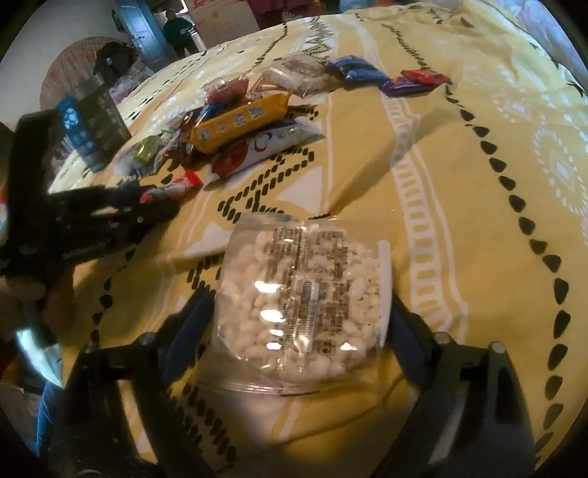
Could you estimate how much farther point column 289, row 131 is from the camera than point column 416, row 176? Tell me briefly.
Around 0.035m, I think.
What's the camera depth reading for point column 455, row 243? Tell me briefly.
0.106m or so.
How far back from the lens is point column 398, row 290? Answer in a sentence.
Its depth is about 0.103m.
